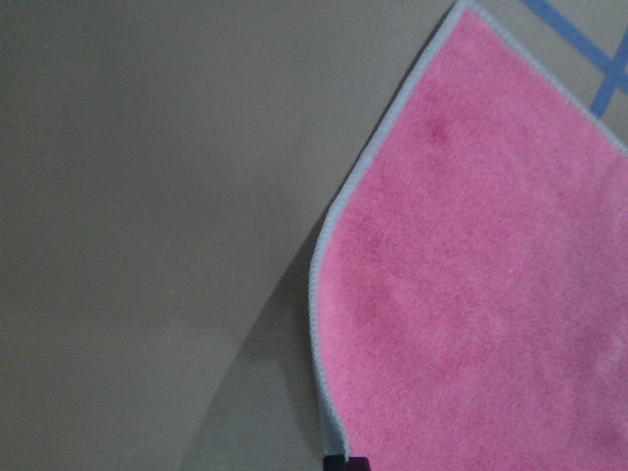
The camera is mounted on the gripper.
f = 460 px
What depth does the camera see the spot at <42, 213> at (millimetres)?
approx. 186 millimetres
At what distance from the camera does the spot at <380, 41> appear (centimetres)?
approx. 22.1 centimetres
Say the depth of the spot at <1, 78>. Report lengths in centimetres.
approx. 18.0 centimetres
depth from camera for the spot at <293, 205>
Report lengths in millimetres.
approx. 213 millimetres
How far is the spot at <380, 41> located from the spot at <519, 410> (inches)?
approx. 8.1 inches
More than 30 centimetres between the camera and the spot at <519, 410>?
no
